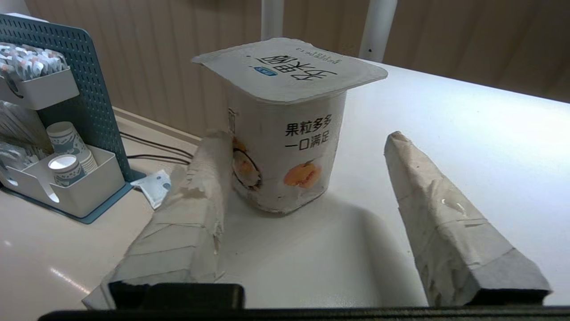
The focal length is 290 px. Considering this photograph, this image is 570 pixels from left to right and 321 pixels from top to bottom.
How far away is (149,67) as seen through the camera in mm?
894

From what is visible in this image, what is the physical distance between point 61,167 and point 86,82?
198 mm

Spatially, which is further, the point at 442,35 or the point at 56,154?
the point at 56,154

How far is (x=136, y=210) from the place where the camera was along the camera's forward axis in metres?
0.732

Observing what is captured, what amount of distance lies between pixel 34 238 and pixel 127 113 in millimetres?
546

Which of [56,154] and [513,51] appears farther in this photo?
[56,154]

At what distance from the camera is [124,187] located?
786 millimetres

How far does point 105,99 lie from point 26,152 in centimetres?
26.0

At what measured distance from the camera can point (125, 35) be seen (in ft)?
2.837

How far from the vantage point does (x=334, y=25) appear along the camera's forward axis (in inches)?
23.54

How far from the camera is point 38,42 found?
24.68 inches

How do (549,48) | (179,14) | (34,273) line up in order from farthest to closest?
(179,14)
(34,273)
(549,48)

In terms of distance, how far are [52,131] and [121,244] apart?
316mm

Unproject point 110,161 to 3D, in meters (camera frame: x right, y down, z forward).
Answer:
(-0.445, 0.000, 0.725)

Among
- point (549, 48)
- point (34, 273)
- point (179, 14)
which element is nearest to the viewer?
point (549, 48)

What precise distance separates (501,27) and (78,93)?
87.6 cm

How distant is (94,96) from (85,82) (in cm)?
3.3

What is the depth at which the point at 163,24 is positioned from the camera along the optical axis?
78.2cm

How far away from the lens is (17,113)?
0.724m

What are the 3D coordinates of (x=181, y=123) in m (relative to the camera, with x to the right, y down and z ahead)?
(-0.350, -0.129, 0.963)

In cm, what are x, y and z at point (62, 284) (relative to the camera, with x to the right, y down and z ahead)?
(-44.8, 24.5, 56.9)

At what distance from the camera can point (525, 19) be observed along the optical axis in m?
0.479

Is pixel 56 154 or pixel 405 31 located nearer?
pixel 405 31
